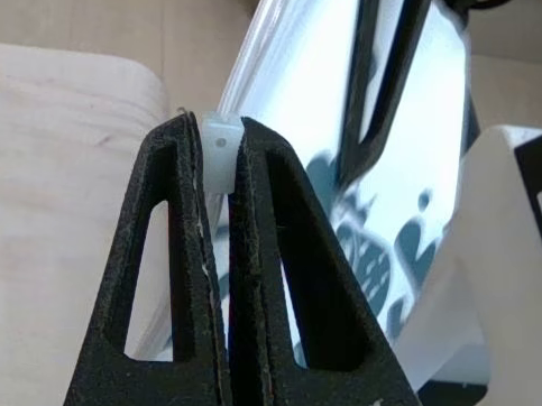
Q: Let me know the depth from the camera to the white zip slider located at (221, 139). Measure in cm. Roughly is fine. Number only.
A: 12
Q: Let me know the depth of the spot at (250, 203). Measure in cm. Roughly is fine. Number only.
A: 11
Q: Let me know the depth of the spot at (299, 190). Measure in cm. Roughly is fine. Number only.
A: 11
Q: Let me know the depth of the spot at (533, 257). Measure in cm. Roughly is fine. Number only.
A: 28
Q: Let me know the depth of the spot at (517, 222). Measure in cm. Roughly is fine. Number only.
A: 30
